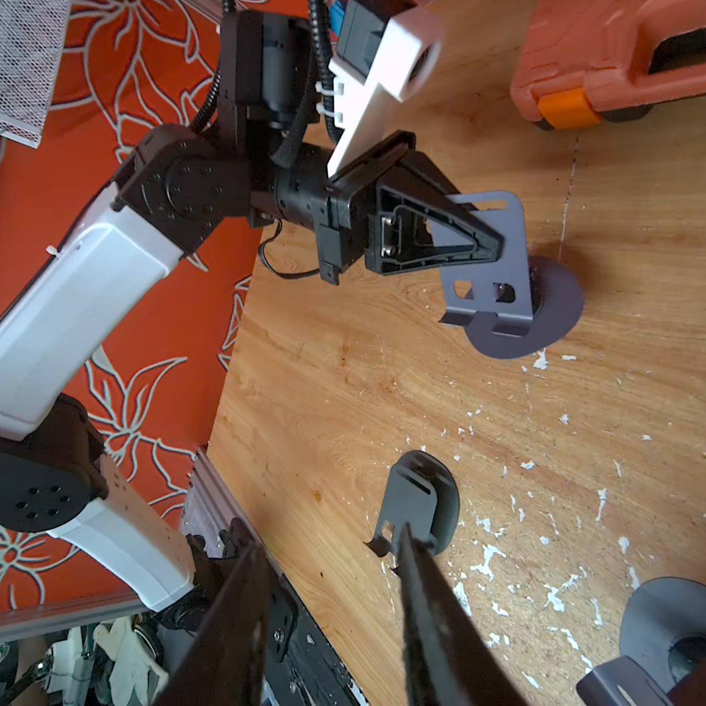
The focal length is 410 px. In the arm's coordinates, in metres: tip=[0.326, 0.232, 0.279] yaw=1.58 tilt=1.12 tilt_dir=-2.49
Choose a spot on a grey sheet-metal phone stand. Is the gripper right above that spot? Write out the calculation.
Grey sheet-metal phone stand: at (481, 307)
Spot straight below the gripper: (667, 521)
Error right in the image ≈ -0.075 m
Error up in the image ≈ 0.141 m
Image right, in the arm's axes = (cos(yaw), sin(yaw)) = (cos(1.58), sin(1.58)) = (-0.009, 1.000)
Image up, in the arm's axes = (-sin(yaw), cos(yaw)) = (-1.000, -0.009)
Move = error right × image right + error up × image up = -0.075 × (-0.009, 1.000) + 0.141 × (-1.000, -0.009) = (-0.140, -0.076) m
New position = tip + move = (0.326, 0.232) + (-0.140, -0.076) = (0.186, 0.156) m
Distance to move = √((-0.140)² + (-0.076)²) = 0.159 m
Lined up (within 0.02 m)? 0.159 ≥ 0.02, so no
